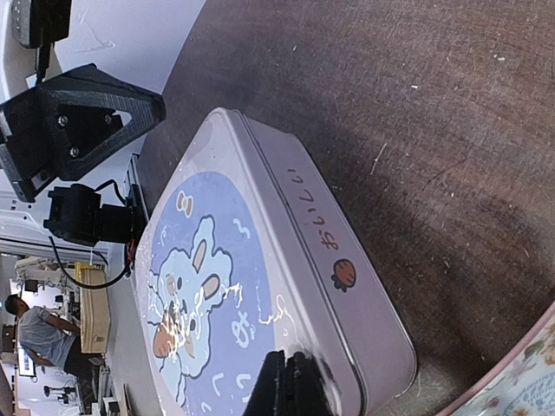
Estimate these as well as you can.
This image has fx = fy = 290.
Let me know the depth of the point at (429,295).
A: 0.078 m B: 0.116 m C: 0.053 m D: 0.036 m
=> B
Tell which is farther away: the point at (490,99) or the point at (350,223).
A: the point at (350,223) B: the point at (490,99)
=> A
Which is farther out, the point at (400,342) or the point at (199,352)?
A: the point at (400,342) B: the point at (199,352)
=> B
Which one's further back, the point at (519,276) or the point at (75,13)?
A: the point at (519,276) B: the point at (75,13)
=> B
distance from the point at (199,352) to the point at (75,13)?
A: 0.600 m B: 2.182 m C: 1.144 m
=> A
